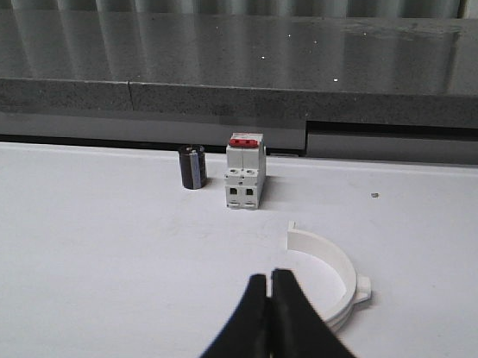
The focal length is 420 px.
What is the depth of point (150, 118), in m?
0.576
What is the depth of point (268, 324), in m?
0.090
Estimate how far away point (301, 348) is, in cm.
7.7
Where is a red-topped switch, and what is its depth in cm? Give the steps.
Pixel: (246, 172)
Opposite edges: (243, 208), (247, 133)
Apparent span = sqrt((247 - 243)^2 + (208 - 133)^2) = 75 px
Physical span ≈ 8.2 cm
Distance = focal length * physical span / apparent span = 420 * 8.2 / 75 = 45.9 cm
